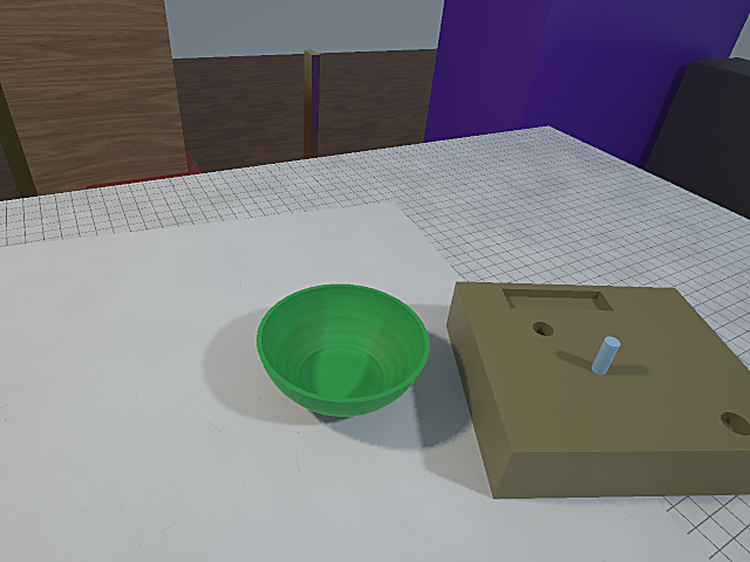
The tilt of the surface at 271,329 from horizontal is 73°.
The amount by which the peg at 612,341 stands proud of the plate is 1.0 inches.
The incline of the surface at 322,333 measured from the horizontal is 47°.
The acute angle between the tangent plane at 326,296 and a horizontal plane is 74°.
